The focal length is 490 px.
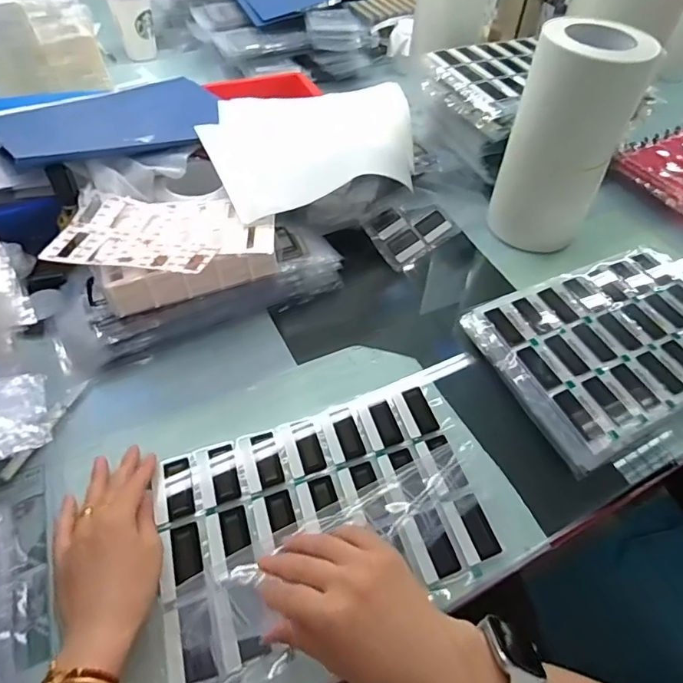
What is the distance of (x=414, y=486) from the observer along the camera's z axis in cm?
49.2

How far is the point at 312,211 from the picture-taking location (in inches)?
26.40

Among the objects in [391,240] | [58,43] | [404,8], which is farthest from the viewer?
[404,8]

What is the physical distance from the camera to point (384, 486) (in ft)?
1.551

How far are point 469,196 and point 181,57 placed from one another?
2.432ft

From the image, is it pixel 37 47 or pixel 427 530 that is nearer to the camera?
pixel 427 530

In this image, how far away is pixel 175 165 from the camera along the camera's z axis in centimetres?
61.6

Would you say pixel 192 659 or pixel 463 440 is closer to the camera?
pixel 192 659

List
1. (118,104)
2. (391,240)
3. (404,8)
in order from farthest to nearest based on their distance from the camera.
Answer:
(404,8) > (118,104) > (391,240)

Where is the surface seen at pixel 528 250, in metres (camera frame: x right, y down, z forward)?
(0.274, -0.135, 0.694)

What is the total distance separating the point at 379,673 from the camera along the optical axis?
1.102 feet

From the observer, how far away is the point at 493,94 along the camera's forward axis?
66.9 centimetres

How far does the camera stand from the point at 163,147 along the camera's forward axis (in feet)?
2.008

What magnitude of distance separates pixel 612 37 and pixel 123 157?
1.953 feet

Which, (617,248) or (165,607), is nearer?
(165,607)

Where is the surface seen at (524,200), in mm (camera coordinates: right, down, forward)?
(255, -197, 650)

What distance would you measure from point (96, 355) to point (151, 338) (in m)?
0.056

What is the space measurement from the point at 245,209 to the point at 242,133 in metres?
0.152

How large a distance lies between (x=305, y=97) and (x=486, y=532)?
26.84 inches

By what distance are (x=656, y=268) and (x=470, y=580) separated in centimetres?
47.2

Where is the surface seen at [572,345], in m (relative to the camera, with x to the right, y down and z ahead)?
(0.267, 0.003, 0.557)

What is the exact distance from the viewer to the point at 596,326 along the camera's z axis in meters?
0.574

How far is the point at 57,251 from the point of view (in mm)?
533
